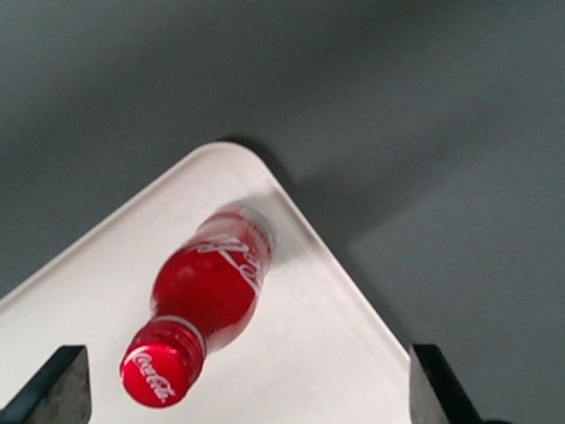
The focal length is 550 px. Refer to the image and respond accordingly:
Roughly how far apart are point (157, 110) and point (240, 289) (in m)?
0.160

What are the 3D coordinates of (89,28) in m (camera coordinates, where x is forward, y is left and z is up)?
(0.355, 0.130, 0.123)

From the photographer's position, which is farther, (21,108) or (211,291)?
(21,108)

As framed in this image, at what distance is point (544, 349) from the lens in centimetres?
38.2

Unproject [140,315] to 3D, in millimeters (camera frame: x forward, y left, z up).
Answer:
(391, 101, -73)

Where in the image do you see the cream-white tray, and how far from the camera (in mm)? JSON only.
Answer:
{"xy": [17, 366], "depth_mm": 404}

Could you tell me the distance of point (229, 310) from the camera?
0.250 meters

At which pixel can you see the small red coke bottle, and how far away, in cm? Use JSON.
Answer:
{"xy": [204, 297], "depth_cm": 24.2}

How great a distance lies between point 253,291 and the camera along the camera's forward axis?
0.273 m

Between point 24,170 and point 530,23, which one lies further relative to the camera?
point 24,170

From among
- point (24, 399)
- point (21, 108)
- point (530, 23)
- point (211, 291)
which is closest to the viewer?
point (24, 399)

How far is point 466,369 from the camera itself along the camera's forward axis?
38.8cm

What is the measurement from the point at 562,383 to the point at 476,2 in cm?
26.6

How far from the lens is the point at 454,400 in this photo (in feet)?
0.370

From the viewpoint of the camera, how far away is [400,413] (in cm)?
39.3

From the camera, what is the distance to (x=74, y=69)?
0.361 metres

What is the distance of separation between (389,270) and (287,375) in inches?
4.07

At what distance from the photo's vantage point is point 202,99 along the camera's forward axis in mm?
361

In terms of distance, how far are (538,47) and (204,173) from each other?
0.234 metres
